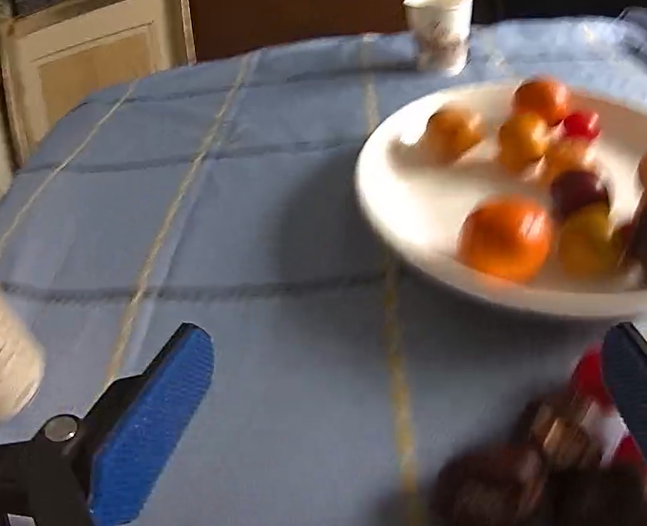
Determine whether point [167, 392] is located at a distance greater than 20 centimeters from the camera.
no
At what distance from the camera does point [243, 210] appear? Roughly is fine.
The depth is 34 centimeters.
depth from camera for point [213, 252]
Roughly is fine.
The depth is 31 centimeters.
